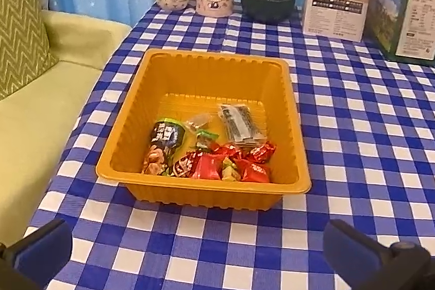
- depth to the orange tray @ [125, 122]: 17.7 inches
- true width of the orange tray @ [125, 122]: 8.6 inches
